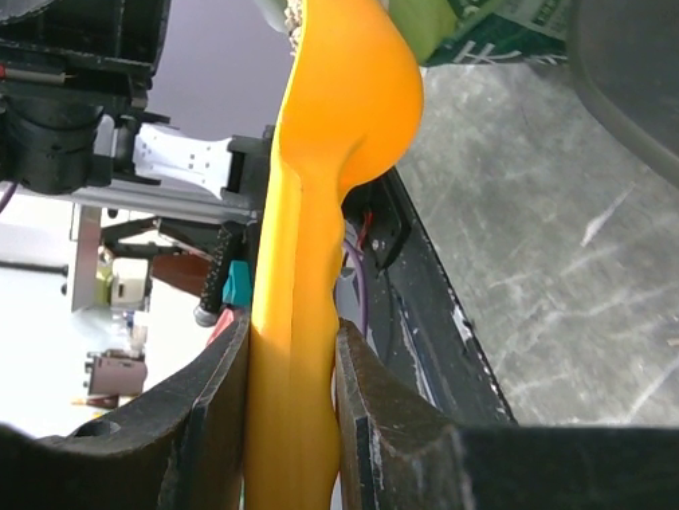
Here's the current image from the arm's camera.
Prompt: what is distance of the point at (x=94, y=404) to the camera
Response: 2405 millimetres

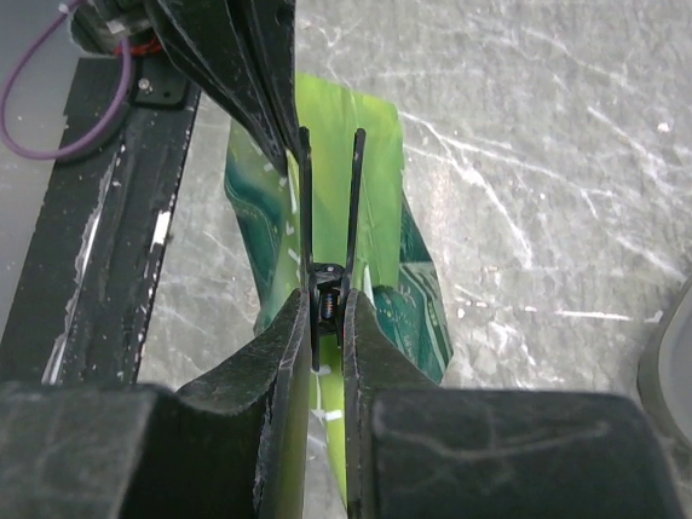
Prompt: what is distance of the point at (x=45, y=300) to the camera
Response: 398 millimetres

